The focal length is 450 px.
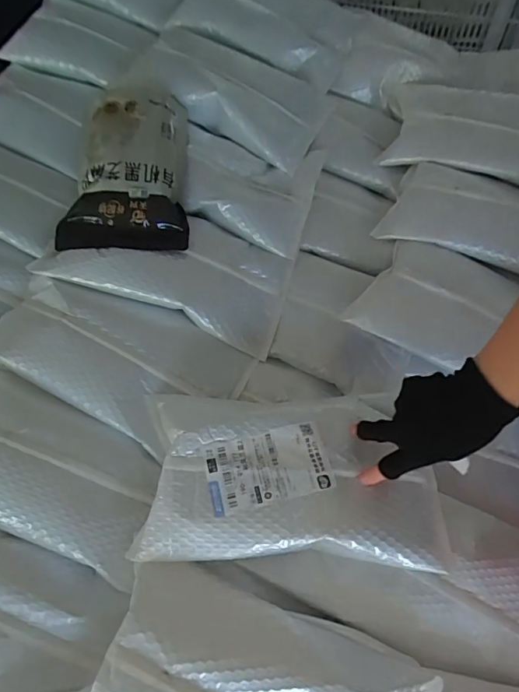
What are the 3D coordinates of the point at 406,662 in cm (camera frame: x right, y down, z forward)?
(14.3, 30.8, 43.5)

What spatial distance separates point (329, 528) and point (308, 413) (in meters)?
0.124

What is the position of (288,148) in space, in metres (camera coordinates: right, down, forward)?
(0.043, -0.297, 0.674)

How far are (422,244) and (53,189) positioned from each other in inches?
20.94

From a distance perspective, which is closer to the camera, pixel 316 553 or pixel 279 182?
pixel 316 553

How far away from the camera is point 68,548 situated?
1.504 feet

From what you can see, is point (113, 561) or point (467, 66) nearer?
point (113, 561)

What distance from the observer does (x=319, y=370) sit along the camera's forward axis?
1.977 feet

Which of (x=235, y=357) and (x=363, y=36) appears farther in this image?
(x=363, y=36)

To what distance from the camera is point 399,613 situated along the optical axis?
46.2 cm

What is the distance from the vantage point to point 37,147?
660mm

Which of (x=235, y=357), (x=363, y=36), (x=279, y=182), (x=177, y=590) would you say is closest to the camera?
(x=177, y=590)

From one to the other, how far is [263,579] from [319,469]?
0.136 metres

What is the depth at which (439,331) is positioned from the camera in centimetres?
57.4

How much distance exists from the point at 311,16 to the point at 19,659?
37.47 inches

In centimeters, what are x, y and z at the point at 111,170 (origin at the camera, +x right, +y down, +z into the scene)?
(-19.1, -22.6, 57.8)

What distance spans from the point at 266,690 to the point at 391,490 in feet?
0.713

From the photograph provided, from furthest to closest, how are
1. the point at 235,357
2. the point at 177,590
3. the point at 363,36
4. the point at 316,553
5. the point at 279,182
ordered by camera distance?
the point at 363,36
the point at 279,182
the point at 235,357
the point at 316,553
the point at 177,590

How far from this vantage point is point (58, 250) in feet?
1.874

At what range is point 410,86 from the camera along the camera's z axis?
0.739 m

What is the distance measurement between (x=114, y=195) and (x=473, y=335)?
488mm

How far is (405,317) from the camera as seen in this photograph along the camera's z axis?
0.583m

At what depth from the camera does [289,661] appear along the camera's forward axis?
1.322 feet
